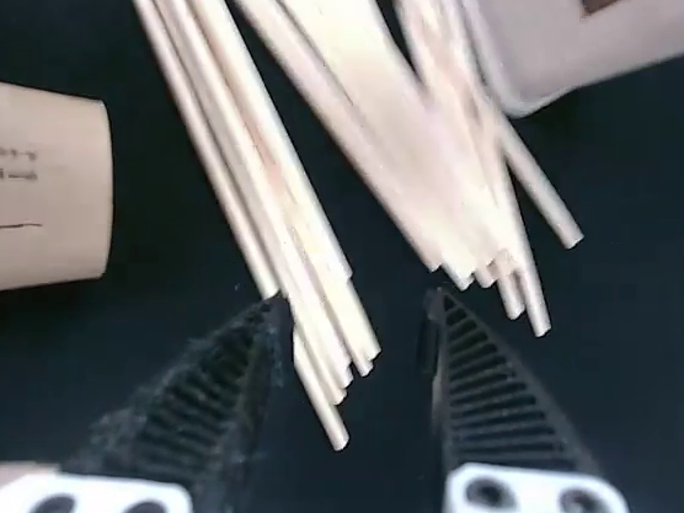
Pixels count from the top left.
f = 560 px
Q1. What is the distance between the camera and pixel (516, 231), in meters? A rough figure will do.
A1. About 0.26 meters.

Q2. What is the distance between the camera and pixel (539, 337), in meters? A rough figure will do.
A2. About 0.27 meters.

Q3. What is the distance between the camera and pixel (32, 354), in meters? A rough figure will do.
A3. About 0.19 meters.

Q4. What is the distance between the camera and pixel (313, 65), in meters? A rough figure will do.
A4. About 0.22 meters.

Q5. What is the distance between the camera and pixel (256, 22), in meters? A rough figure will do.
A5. About 0.21 meters.

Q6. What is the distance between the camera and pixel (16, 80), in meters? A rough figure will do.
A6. About 0.18 meters.

